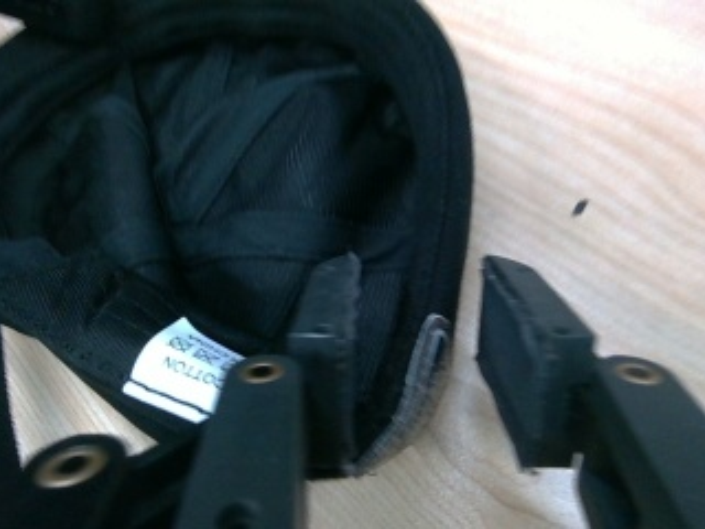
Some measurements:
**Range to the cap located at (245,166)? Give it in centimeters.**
Approximately 16.8 centimeters

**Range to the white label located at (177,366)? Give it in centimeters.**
Approximately 10.3 centimeters

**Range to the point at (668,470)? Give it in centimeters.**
Approximately 4.8 centimeters

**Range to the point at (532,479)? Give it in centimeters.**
Approximately 11.8 centimeters

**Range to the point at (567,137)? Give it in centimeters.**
Approximately 16.3 centimeters

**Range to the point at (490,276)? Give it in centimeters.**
Approximately 9.3 centimeters

